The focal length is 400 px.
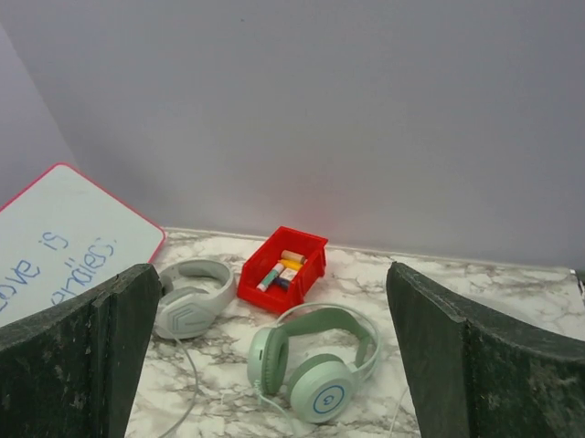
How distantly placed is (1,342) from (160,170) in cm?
94.3

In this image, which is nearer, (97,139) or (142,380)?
(142,380)

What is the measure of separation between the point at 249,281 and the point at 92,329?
2.327 ft

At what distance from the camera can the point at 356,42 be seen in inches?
25.67

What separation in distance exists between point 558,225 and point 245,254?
644mm

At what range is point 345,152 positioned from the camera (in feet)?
2.571

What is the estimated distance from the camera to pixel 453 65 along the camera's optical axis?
630 millimetres

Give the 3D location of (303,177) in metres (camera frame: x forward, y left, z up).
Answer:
(0.849, -0.022, 0.088)

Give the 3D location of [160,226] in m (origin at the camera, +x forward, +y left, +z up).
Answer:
(1.091, 0.367, -0.022)

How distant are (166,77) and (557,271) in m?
0.870

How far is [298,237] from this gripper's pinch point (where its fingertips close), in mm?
713

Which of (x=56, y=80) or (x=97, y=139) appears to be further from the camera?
(x=97, y=139)

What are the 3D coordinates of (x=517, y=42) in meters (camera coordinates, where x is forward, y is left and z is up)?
(0.586, -0.331, 0.260)

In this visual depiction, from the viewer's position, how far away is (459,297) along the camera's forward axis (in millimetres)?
106

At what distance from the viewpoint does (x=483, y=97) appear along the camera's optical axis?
64.5cm

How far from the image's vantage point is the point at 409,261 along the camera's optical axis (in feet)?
2.816

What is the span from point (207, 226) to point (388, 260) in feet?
1.547

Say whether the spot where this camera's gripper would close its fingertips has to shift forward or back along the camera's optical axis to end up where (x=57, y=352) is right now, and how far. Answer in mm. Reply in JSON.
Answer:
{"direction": "back", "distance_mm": 66}

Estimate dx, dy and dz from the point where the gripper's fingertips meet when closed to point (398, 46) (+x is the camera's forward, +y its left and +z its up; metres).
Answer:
(0.488, -0.178, 0.297)

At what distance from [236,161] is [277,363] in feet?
1.496

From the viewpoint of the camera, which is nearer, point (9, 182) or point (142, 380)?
point (142, 380)

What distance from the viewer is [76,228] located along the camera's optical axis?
2.753 ft

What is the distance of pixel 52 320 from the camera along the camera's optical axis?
0.089 m

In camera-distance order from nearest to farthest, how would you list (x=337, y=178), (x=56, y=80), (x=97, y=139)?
(x=337, y=178) < (x=56, y=80) < (x=97, y=139)

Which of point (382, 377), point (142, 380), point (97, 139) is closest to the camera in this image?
point (382, 377)

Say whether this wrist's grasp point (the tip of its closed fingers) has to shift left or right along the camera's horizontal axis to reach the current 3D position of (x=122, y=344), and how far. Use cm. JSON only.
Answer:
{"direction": "left", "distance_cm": 4.2}

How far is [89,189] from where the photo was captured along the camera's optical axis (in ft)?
2.984
